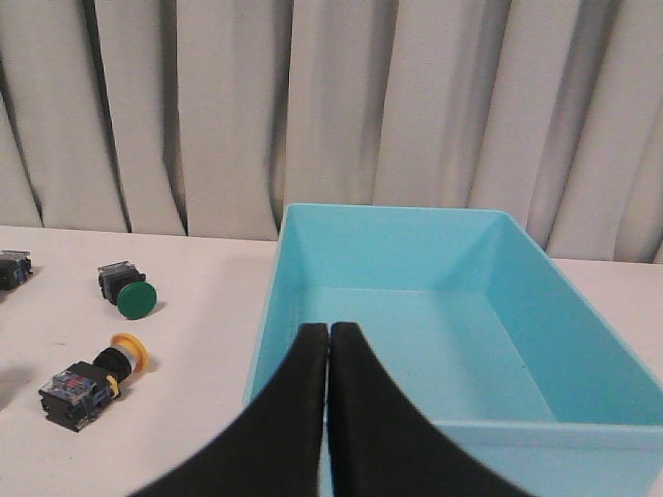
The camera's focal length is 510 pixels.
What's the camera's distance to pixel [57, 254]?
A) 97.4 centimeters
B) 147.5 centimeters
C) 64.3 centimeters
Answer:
C)
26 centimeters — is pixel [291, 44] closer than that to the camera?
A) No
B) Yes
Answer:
A)
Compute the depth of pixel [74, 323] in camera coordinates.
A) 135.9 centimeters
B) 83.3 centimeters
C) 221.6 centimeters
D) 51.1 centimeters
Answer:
D)
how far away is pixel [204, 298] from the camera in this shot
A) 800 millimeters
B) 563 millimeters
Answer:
B)
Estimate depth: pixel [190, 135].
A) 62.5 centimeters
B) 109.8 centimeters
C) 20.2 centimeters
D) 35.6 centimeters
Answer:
A)
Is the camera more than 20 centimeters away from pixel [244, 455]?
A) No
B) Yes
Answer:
A)
